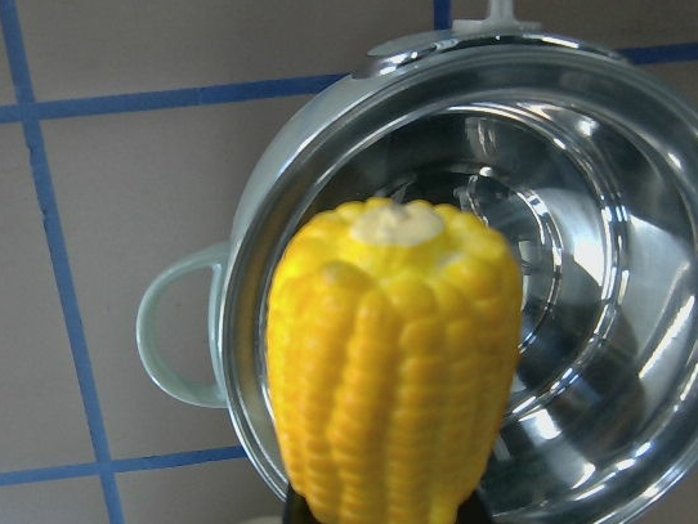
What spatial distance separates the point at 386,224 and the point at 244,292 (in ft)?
0.45

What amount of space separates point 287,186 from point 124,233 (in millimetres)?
175

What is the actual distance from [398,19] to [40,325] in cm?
28.6

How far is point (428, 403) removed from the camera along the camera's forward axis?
0.350ft

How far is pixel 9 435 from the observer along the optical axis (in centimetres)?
38.8

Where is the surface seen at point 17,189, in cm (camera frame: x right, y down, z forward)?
(-19.5, -4.3, 34.6)

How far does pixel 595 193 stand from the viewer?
1.059ft

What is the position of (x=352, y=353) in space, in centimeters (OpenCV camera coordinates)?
(0.1, 1.6, 10.2)

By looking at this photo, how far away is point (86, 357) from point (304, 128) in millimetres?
234

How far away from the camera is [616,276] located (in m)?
0.34

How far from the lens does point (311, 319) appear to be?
0.337 ft

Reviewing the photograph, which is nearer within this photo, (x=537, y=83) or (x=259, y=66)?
(x=537, y=83)

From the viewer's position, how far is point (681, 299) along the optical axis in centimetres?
29.2

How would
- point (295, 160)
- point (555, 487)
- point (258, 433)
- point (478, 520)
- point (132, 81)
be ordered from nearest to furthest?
point (478, 520), point (295, 160), point (258, 433), point (555, 487), point (132, 81)

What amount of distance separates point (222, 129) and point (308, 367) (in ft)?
0.88

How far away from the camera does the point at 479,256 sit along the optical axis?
0.11 metres

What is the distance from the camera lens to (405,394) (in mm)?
105

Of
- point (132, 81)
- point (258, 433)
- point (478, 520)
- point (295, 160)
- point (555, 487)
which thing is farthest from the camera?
point (132, 81)

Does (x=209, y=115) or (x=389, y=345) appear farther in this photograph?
(x=209, y=115)

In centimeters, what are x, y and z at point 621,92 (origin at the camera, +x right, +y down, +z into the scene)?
(10.5, -6.6, 23.5)

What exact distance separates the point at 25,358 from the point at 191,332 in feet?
0.35

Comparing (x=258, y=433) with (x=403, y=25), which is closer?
(x=258, y=433)

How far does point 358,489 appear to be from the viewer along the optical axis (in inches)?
4.70
